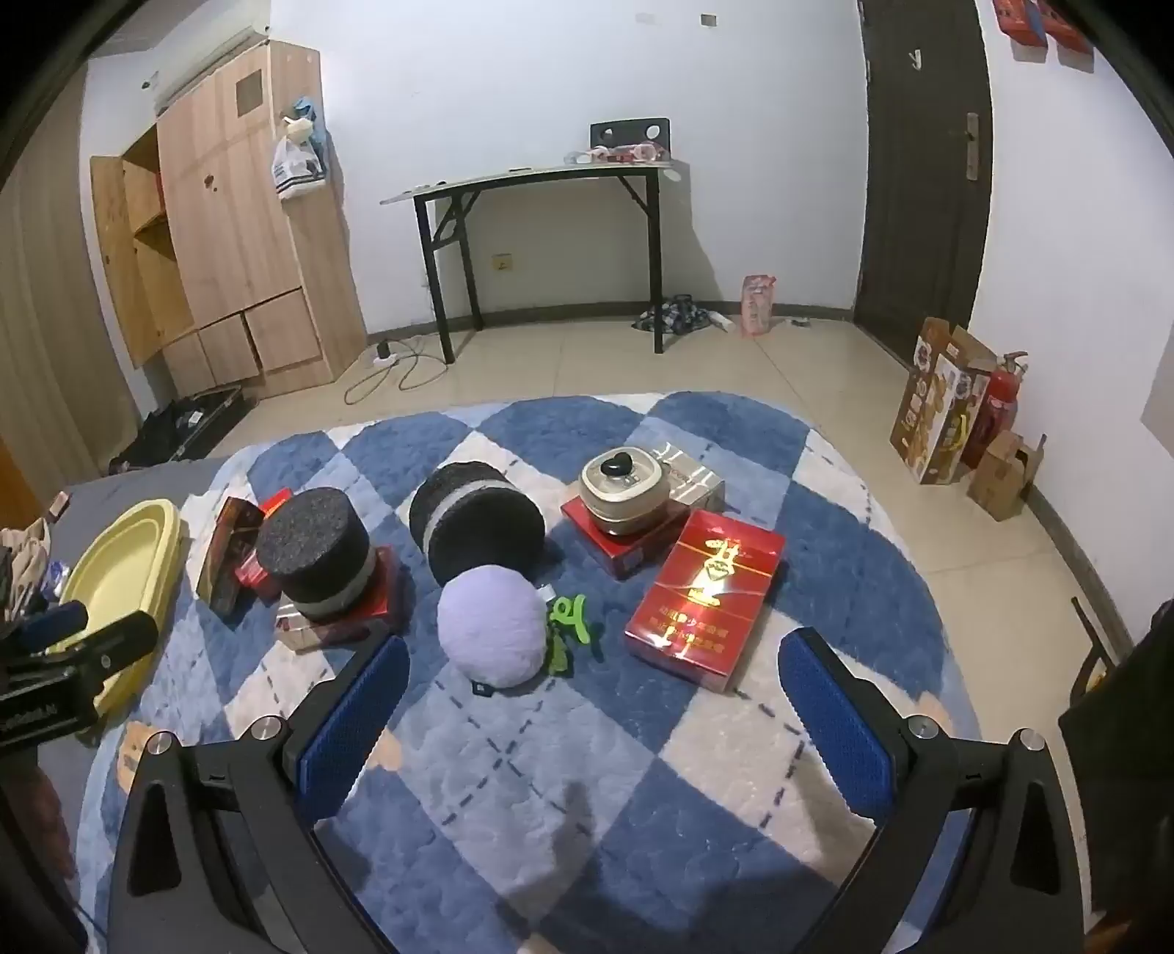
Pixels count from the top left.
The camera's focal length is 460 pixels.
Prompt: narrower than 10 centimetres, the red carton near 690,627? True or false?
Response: true

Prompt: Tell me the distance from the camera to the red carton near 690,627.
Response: 21.3 centimetres, roughly.

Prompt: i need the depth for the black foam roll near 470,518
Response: 23.2 centimetres.

